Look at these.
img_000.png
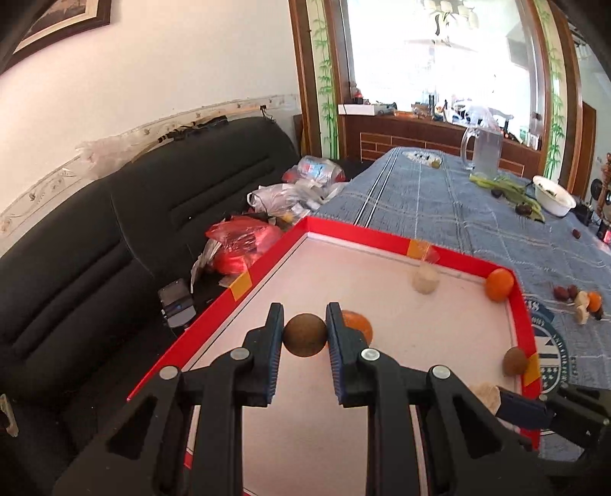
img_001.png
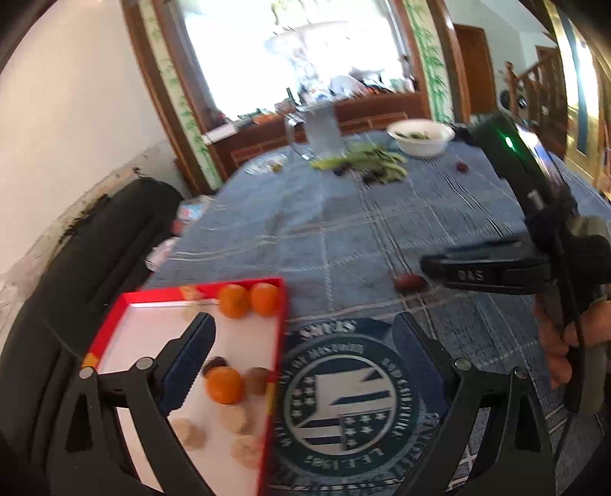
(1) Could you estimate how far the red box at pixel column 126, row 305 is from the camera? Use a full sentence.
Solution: The red box at pixel column 126, row 305 lies at roughly 11.0 inches from the camera.
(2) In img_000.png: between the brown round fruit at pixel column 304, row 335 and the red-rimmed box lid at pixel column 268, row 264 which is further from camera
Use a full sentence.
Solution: From the camera's viewpoint, the farther of the brown round fruit at pixel column 304, row 335 and the red-rimmed box lid at pixel column 268, row 264 is the red-rimmed box lid.
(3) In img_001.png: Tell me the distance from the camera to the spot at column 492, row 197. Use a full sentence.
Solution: The spot at column 492, row 197 lies at roughly 10.5 inches from the camera.
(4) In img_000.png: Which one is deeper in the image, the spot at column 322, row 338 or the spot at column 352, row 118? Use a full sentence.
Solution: Of the spot at column 352, row 118 and the spot at column 322, row 338, the one farther from the camera is the spot at column 352, row 118.
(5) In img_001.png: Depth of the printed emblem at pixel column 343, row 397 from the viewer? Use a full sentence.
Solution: Seen from the camera, the printed emblem at pixel column 343, row 397 lies at a depth of 5.9 inches.
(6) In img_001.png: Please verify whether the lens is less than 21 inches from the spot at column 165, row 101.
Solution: nope
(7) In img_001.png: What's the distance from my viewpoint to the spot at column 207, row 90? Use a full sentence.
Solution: Seen from the camera, the spot at column 207, row 90 lies at a depth of 44.5 inches.
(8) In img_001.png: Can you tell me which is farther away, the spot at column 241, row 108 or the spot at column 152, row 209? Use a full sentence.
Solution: Of the spot at column 241, row 108 and the spot at column 152, row 209, the more distant from the viewpoint is the spot at column 241, row 108.
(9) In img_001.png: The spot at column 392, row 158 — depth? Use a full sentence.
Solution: The z-distance from the camera to the spot at column 392, row 158 is 17.2 inches.
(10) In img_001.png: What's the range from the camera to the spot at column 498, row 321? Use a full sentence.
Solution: Measured from the camera, the spot at column 498, row 321 is 5.7 inches away.
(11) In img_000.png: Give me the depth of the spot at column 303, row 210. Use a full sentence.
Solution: The spot at column 303, row 210 appears at a camera distance of 33.1 inches.
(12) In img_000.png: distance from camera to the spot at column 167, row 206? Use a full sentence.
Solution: By my estimate, the spot at column 167, row 206 is 28.6 inches from the camera.
